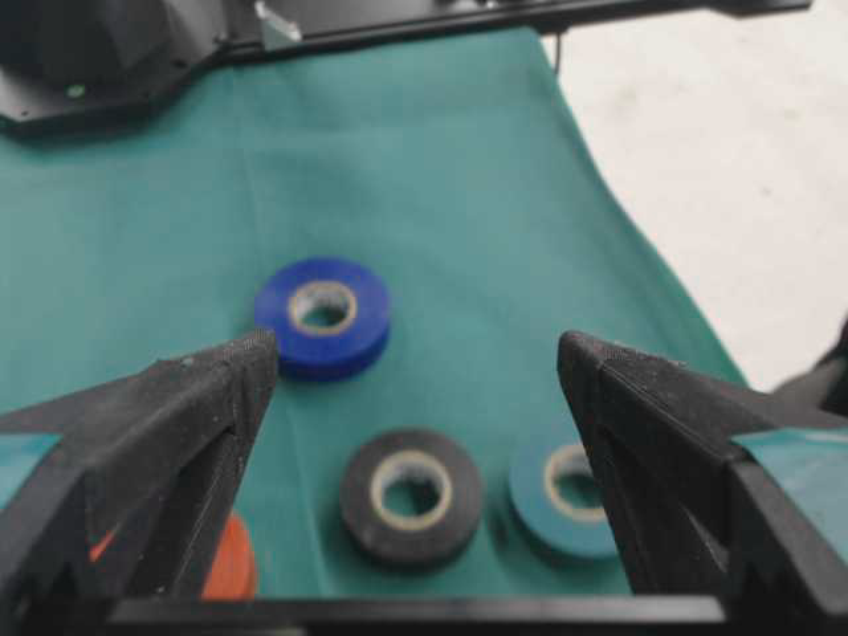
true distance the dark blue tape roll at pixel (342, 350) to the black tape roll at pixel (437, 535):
4 inches
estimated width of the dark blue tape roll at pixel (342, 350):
3 inches
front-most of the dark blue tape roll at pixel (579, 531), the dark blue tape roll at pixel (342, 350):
The dark blue tape roll at pixel (579, 531)
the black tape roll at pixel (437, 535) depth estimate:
15 inches
